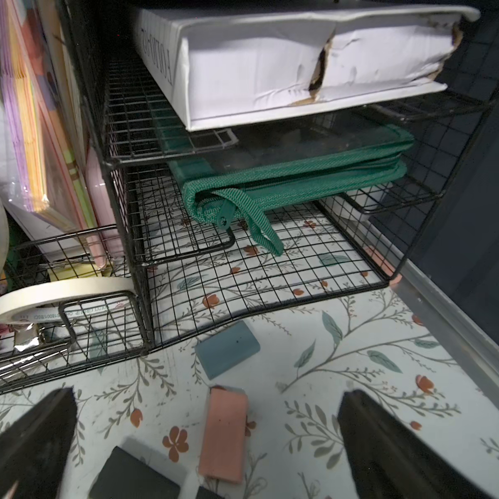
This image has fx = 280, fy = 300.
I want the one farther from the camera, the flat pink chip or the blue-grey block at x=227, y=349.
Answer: blue-grey block
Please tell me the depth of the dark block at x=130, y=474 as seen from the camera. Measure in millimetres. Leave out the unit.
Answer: 157
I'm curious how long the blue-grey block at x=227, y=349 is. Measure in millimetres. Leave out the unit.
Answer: 44
